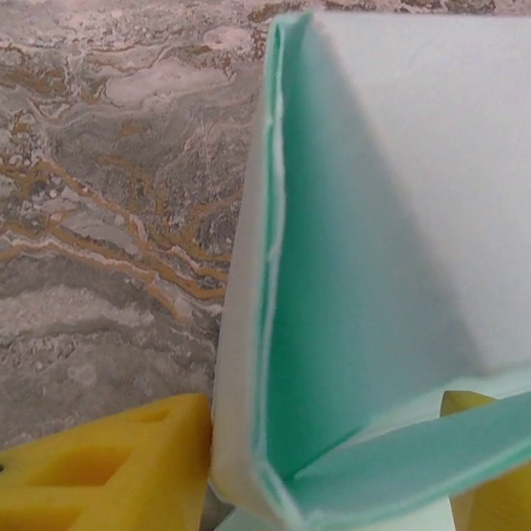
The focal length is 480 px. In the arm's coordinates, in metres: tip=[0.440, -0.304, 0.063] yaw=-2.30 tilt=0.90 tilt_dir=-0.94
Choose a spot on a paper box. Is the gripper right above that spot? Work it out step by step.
Paper box: at (471, 202)
Where the gripper would land: (286, 430)
Offset right in the picture: about 0.066 m
Offset up in the picture: about 0.079 m
Picture right, in the arm's axes = (cos(yaw), sin(yaw)) = (cos(-2.30), sin(-2.30)) = (-0.666, -0.746)
Picture up, in the arm's axes = (-sin(yaw), cos(yaw)) = (0.746, -0.666)
Move = offset right * picture right + offset up * picture up = 0.066 * (-0.666, -0.746) + 0.079 * (0.746, -0.666) = (0.015, -0.102) m
New position = tip + move = (0.440, -0.304) + (0.015, -0.102) = (0.455, -0.406) m
Distance to move = sqrt(0.015^2 + (-0.102)^2) = 0.103 m
Lined up (within 0.02 m)? 0.103 >= 0.02, so no
